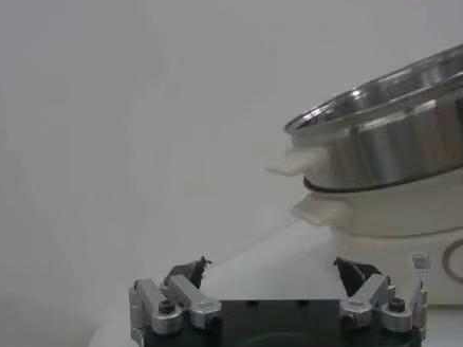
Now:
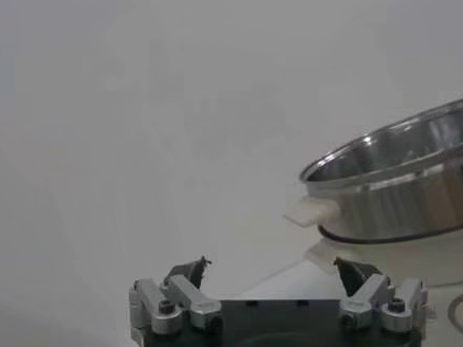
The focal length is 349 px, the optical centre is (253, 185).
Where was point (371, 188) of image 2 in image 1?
[360, 130]
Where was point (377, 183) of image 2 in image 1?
[366, 124]
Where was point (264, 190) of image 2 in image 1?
[250, 155]
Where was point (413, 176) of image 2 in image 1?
[404, 113]
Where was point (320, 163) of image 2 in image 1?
[306, 117]
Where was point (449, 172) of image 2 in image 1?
[442, 109]
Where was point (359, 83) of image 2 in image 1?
[347, 40]
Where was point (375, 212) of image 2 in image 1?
[364, 157]
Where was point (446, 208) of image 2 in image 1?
[439, 148]
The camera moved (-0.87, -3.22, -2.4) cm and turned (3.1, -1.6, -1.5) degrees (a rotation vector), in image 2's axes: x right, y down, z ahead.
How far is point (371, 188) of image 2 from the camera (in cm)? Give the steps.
Same point in image 1: (360, 130)
Lens distortion: small
With the camera's turn undone = (360, 130) rotated by (-3.1, 1.6, 1.5) degrees = (371, 152)
Parallax in y = 152 − 188 = -36 px
Pixels from centre = 152 − 185 = -33 px
Depth = (focal length × move down − pixels from centre × move ahead) / parallax = (349 × (-3.22) − (-33) × (-2.4)) / (-36) = (-1123.78 − 79.2) / (-36) = -1202.98 / (-36) = 33.4 cm
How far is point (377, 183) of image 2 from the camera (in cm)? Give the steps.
Same point in image 1: (366, 124)
Lens distortion: small
With the camera's turn undone = (366, 124) rotated by (-3.1, 1.6, 1.5) degrees = (377, 146)
Parallax in y = 146 − 183 = -37 px
Pixels from centre = 146 − 185 = -39 px
Depth = (focal length × move down − pixels from centre × move ahead) / parallax = (349 × (-3.22) − (-39) × (-2.4)) / (-37) = (-1123.78 − 93.6) / (-37) = -1217.38 / (-37) = 32.9 cm
